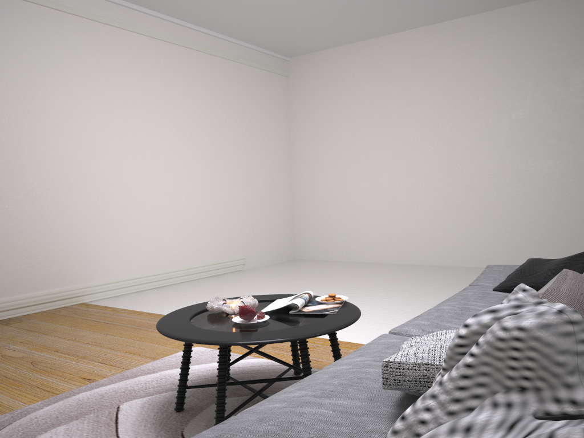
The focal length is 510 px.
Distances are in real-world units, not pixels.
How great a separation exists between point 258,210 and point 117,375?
4667 mm

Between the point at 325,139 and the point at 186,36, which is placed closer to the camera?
the point at 186,36

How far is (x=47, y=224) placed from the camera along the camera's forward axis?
4846 millimetres

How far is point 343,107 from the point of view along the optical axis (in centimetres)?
753

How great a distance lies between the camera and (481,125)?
6416mm

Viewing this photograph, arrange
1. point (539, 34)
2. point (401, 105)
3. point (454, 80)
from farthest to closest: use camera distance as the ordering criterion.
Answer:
point (401, 105)
point (454, 80)
point (539, 34)

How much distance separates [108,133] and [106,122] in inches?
4.5

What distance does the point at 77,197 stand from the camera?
5.10 metres

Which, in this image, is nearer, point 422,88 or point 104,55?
point 104,55

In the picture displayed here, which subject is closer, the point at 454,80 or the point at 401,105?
the point at 454,80

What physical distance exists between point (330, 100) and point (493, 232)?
308 cm

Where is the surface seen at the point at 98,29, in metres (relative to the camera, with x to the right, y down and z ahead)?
(-2.25, -2.00, 5.31)

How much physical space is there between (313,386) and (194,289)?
4.55m

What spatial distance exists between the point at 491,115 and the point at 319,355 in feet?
14.6

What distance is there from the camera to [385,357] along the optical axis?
1634 mm

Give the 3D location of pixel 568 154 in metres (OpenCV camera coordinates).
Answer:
(2.98, -0.76, 5.88)

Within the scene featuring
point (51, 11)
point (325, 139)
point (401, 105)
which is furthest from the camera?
point (325, 139)

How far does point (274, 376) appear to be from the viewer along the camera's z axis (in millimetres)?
2759

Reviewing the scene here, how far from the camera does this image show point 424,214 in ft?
22.7

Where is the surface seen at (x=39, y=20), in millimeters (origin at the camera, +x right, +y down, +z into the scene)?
(-2591, -1888, 4801)

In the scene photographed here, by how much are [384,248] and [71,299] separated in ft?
13.6

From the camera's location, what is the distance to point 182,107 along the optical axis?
6243 mm

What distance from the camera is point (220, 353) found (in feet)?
6.77
